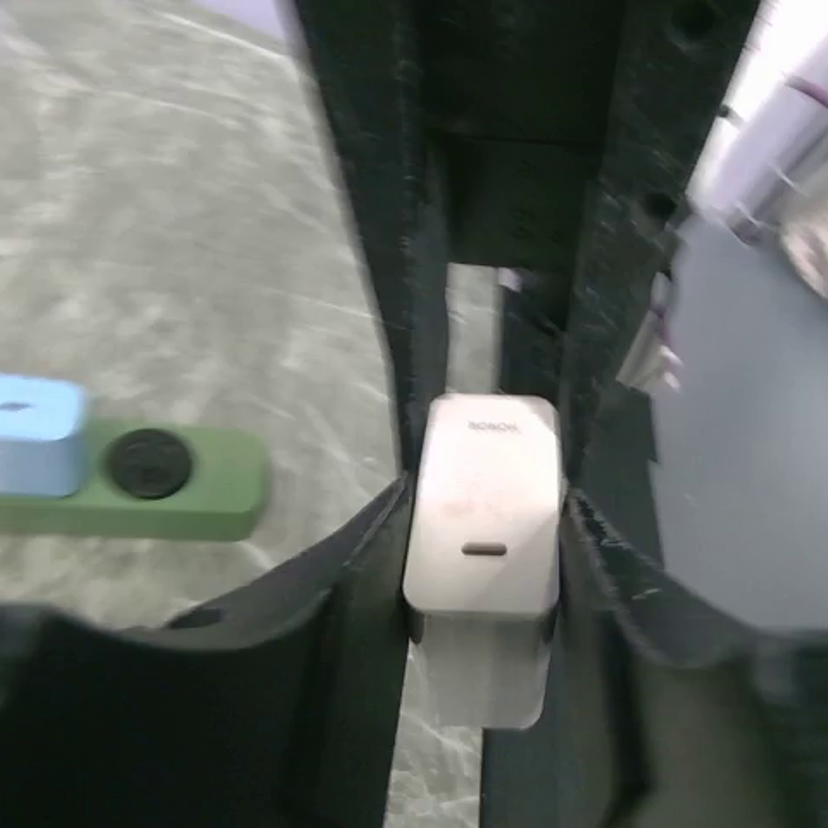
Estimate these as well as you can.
How far is the green power strip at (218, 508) from where the fingertips are? Measure in meters. Answer in JSON. -> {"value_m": 0.200}
